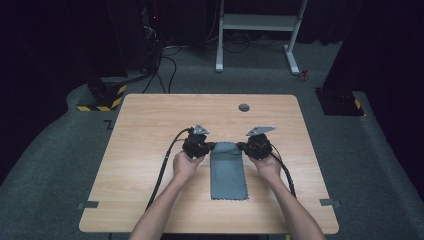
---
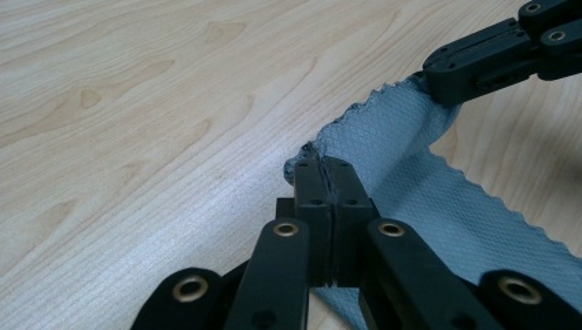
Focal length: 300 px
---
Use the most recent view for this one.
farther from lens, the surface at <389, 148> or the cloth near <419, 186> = The cloth near <419, 186>.
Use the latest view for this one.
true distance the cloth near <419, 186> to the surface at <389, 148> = 5.9 centimetres.
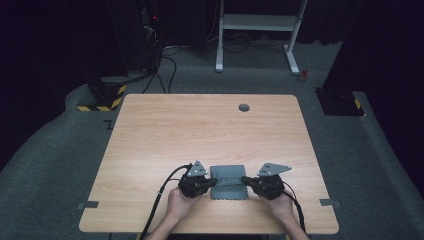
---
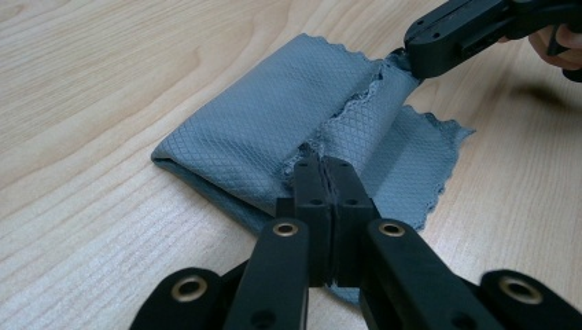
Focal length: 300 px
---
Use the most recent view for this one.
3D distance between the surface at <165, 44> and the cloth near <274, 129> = 10.2 centimetres.
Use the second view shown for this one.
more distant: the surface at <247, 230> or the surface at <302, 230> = The surface at <247, 230>.
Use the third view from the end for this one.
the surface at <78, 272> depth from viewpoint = 13.2 centimetres.
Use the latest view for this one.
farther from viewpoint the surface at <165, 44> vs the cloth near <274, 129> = The surface at <165, 44>.
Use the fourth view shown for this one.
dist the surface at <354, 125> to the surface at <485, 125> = 12.8 centimetres.
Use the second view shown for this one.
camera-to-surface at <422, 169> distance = 18.1 centimetres.
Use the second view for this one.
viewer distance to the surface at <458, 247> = 15.8 centimetres.
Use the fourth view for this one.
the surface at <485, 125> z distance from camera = 19.3 centimetres.
